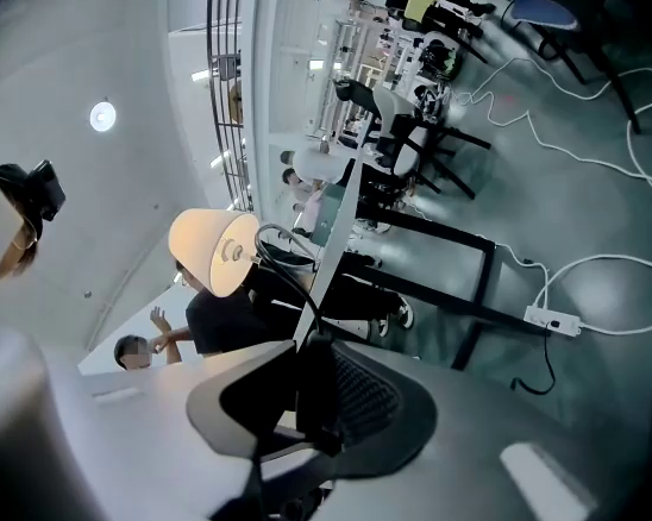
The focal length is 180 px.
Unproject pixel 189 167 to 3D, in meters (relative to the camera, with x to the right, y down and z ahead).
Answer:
(-3.879, -2.655, 3.998)

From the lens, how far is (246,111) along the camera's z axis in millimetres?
2304

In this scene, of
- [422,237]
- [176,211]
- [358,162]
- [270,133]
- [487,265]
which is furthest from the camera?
[176,211]

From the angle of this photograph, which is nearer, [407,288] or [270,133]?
[407,288]

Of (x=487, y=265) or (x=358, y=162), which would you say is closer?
(x=358, y=162)

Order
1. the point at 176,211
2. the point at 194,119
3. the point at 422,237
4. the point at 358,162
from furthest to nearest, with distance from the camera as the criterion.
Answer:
1. the point at 176,211
2. the point at 194,119
3. the point at 422,237
4. the point at 358,162

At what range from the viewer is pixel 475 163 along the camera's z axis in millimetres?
883

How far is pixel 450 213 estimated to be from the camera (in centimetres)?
108.2

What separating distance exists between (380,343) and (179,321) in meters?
2.274

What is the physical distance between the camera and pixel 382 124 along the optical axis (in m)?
1.116

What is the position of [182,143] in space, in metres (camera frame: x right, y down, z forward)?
(-3.644, -2.980, 3.299)

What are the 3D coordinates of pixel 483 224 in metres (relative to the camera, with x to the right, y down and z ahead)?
(0.828, -0.182, 0.766)

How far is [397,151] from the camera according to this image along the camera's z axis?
125.4cm

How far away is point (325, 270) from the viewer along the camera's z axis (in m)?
0.172

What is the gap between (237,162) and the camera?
3.665 m

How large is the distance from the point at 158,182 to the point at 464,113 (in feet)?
19.989

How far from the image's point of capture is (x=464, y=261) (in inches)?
33.35

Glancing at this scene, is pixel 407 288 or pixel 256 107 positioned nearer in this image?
pixel 407 288

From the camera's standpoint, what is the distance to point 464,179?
982 mm

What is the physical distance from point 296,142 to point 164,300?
318.8cm

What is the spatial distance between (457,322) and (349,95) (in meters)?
1.941

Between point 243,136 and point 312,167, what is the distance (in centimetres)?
264.9

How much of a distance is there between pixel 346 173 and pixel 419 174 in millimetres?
793
